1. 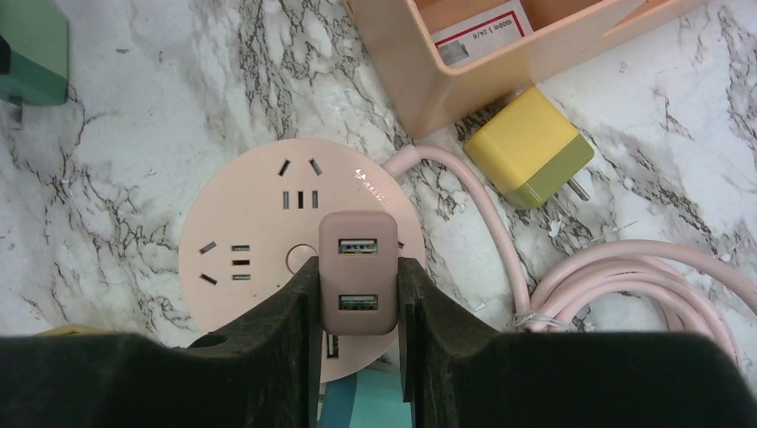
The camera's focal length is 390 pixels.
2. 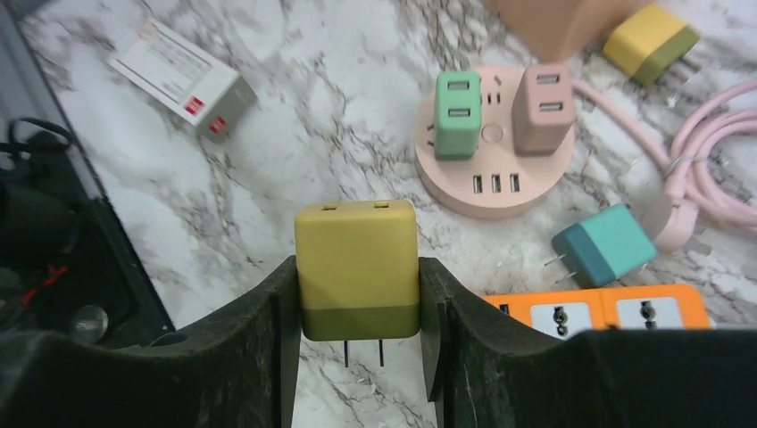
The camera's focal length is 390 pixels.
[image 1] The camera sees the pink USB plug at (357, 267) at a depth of 12.3 cm.
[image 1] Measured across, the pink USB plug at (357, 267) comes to 2.5 cm.
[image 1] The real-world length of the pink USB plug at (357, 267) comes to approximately 3.9 cm.
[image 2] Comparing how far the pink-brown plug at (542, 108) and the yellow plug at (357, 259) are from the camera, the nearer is the yellow plug.
